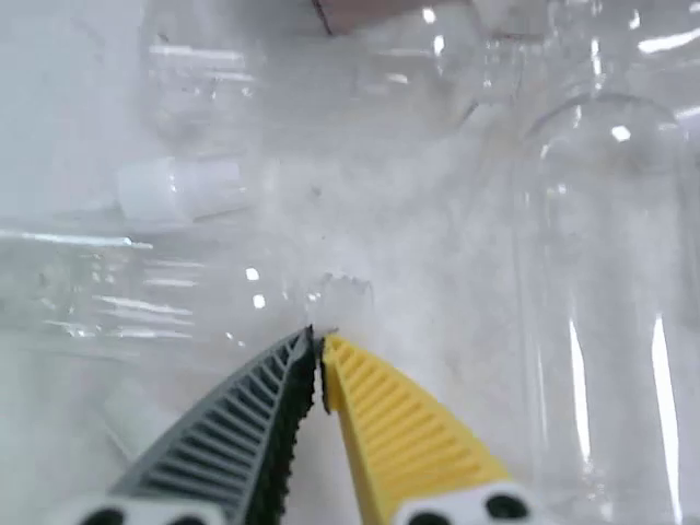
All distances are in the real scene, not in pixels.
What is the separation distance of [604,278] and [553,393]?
0.121 ft

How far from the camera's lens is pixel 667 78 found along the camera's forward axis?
152mm

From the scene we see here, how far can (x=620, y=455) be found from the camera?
5.39 inches

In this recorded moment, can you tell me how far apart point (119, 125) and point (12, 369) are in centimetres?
10.2

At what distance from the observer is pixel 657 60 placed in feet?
0.505

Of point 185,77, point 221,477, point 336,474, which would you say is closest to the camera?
point 221,477

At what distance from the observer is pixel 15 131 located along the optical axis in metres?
0.210

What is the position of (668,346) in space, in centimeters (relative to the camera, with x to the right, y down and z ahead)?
(8.8, 2.3, 13.8)

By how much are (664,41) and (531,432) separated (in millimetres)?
128

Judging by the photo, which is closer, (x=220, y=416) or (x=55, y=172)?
(x=220, y=416)

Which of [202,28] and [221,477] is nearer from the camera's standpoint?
[221,477]

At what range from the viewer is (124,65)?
0.667ft

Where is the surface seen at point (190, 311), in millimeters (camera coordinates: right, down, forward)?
(-53, 15, 162)

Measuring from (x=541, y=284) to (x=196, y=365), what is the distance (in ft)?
0.363

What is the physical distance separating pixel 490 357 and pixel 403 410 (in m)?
0.056

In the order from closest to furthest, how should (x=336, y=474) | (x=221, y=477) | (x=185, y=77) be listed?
1. (x=221, y=477)
2. (x=336, y=474)
3. (x=185, y=77)

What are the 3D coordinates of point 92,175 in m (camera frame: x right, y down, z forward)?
(-0.102, -0.035, 0.195)

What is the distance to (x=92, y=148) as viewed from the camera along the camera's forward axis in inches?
7.79

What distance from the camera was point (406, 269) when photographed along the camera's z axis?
0.159m

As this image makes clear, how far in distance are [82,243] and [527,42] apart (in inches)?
6.77

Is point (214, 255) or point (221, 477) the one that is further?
point (214, 255)

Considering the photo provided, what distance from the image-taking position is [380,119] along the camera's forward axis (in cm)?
17.2

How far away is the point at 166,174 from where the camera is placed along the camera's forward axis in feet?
0.592
